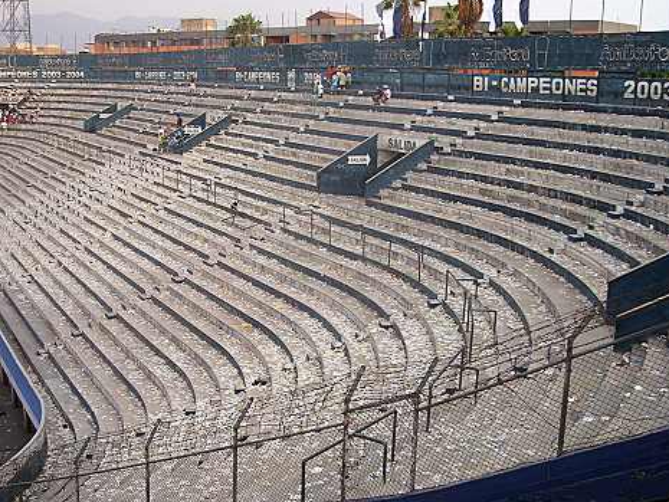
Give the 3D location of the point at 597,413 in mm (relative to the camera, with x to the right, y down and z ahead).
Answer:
(2241, 1384, 7686)

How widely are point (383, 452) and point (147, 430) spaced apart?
5.45 metres

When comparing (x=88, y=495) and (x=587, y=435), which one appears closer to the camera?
(x=587, y=435)

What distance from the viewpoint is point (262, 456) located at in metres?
10.1

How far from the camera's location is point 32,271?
74.3 feet

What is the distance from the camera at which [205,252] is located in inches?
773

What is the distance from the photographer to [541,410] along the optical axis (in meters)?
8.17

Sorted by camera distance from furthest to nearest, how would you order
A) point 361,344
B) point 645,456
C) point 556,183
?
1. point 556,183
2. point 361,344
3. point 645,456

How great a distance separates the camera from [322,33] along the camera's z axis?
73.1 meters

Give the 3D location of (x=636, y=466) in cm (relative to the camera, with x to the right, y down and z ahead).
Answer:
(211, 150, 630)

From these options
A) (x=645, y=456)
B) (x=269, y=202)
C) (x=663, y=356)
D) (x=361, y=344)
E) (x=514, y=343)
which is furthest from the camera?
(x=269, y=202)

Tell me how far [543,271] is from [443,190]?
5.14 metres

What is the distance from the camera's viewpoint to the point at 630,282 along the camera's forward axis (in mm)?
10011

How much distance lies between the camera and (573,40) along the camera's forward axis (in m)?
20.3

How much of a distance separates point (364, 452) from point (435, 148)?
12.6 meters

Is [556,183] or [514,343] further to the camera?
[556,183]

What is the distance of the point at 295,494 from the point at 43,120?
126ft

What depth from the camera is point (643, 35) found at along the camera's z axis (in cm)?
1869

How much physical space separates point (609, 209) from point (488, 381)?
6766 millimetres

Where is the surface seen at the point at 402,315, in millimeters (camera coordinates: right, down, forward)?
(1020, 977, 13564)

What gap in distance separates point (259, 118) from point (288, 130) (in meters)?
2.62

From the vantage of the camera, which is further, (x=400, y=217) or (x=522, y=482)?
(x=400, y=217)

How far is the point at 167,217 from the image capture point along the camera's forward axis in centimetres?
2319
